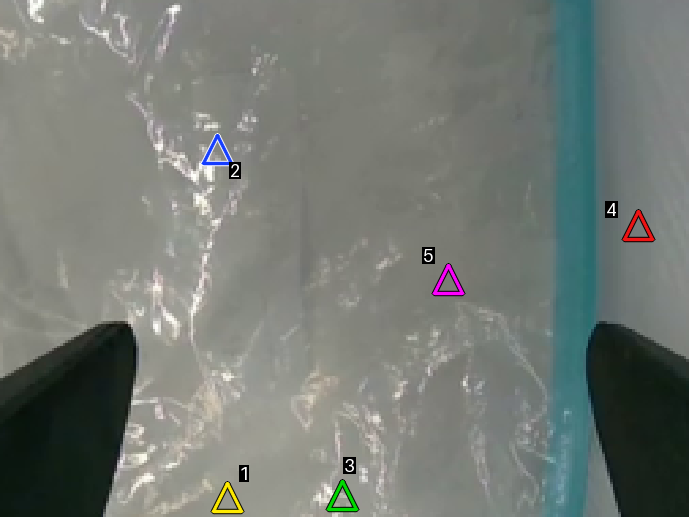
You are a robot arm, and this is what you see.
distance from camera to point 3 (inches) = 12.3
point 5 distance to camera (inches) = 11.5
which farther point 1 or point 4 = point 1
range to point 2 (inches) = 11.7
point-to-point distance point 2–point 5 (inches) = 3.8
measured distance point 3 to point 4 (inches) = 5.9
